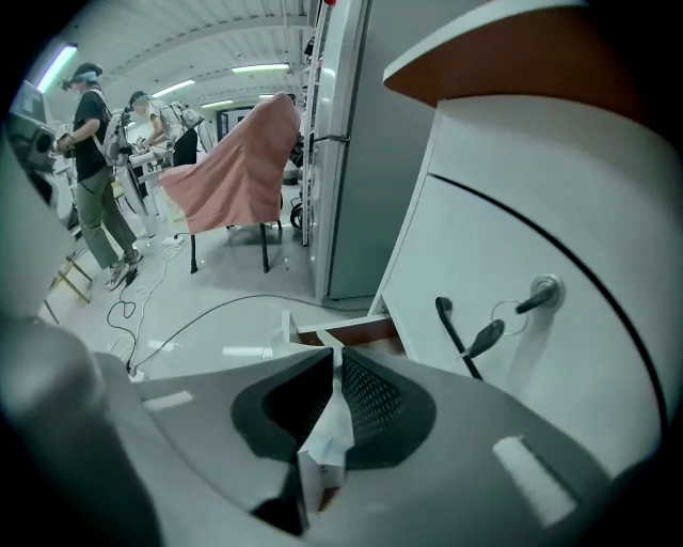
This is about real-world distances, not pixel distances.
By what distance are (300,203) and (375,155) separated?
1.07 meters

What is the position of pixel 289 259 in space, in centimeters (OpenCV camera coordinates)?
(-33.6, -8.8, 106.0)

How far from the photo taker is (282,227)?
1.41 m

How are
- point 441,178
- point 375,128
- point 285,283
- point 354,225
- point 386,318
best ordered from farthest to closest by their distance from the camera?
point 285,283, point 354,225, point 375,128, point 386,318, point 441,178

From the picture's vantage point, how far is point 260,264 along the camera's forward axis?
3.226 feet

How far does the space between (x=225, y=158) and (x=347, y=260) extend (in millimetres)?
682

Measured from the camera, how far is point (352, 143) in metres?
0.37

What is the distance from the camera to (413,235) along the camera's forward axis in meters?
0.18

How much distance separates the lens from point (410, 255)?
0.19 m

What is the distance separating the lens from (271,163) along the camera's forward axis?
675 millimetres

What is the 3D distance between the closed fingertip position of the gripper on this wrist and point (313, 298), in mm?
737

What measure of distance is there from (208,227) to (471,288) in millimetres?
1074

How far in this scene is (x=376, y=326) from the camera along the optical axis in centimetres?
30.5

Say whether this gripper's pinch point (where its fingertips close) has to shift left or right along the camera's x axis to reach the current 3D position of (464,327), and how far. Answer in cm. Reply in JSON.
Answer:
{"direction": "right", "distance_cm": 11.0}

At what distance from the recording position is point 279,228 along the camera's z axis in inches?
53.72

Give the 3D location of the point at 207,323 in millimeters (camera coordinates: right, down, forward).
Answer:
(-628, 244, 623)

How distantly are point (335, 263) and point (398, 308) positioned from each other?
0.45 m

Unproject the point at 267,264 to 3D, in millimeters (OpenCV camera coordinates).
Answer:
(-440, -47, 933)

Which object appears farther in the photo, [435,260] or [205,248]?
[205,248]

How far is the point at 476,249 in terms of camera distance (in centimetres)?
10.0

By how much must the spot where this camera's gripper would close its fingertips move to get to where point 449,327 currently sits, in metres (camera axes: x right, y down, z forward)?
(0.096, -0.008, 0.005)

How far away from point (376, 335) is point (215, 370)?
0.64 meters

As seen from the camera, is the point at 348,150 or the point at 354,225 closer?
the point at 348,150

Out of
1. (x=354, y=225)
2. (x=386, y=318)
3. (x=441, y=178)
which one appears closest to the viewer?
(x=441, y=178)

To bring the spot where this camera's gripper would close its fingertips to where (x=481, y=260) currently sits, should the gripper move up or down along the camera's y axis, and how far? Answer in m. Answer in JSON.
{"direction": "up", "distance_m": 0.062}

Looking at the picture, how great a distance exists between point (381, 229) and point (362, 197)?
0.15 metres
